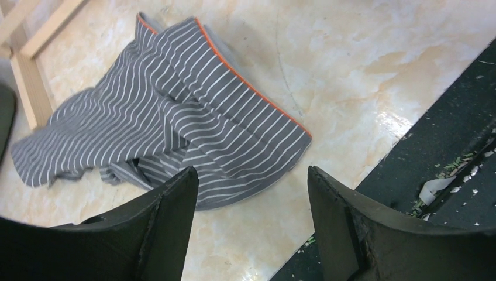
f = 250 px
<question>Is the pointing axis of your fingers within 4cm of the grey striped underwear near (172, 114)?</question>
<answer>no</answer>
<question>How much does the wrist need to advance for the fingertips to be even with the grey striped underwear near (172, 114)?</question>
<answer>58mm ahead.</answer>
